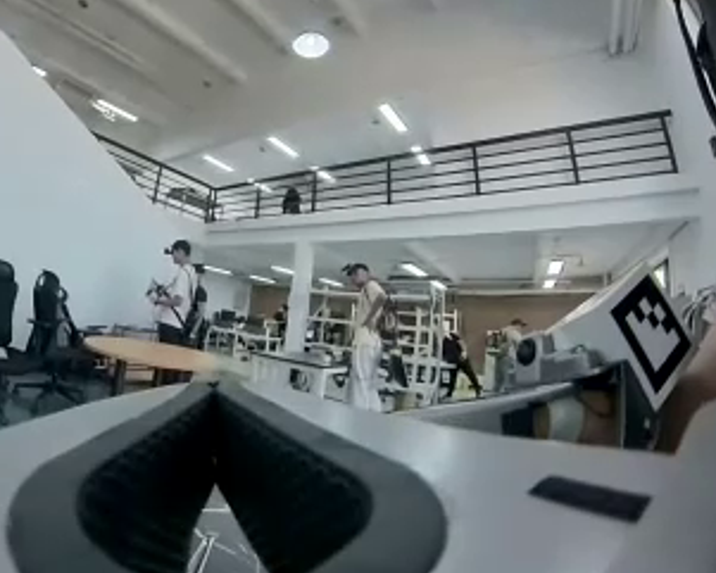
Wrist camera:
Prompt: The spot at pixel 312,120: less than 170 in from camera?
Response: no

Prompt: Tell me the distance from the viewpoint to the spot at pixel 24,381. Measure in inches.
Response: approx. 90.1 in

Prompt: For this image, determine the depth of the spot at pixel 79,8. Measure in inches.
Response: approx. 149.0 in

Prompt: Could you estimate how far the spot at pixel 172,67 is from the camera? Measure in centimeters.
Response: approx. 585.0 cm

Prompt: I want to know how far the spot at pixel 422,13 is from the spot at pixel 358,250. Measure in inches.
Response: approx. 163.3 in

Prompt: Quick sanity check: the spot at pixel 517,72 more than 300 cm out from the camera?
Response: yes

